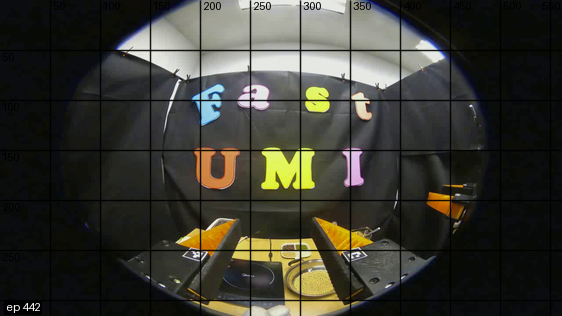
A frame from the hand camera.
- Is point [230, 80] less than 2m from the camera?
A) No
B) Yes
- B)
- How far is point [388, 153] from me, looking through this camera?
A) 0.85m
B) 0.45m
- A)
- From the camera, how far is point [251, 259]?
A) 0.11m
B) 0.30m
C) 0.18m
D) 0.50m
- D)
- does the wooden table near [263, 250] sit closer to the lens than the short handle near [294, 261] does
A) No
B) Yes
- A)
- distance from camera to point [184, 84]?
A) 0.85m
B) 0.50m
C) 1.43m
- A)
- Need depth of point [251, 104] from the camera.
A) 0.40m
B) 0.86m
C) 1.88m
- B)
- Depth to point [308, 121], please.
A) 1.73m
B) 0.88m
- B)
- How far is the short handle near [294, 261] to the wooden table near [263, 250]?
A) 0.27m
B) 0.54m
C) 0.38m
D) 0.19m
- D)
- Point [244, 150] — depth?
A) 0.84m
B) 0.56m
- A)
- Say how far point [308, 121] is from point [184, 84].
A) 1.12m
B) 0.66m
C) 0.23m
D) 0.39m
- A)
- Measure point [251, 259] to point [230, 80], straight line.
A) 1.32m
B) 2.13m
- A)
